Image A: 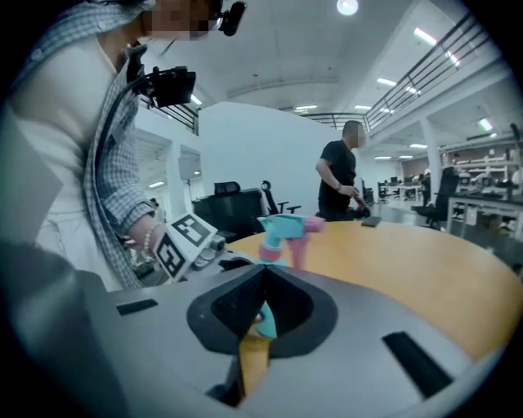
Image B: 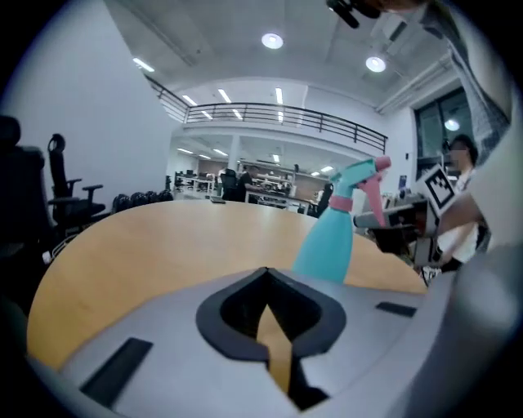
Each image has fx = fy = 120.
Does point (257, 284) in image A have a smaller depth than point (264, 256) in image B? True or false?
true
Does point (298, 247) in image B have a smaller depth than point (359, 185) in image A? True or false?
true
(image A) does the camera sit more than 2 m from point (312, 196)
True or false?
true
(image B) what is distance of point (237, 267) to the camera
0.2 m
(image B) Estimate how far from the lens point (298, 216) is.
0.7 m
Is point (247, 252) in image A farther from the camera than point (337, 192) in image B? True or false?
true
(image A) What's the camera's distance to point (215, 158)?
2.8 m
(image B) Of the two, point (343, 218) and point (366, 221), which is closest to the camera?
point (343, 218)
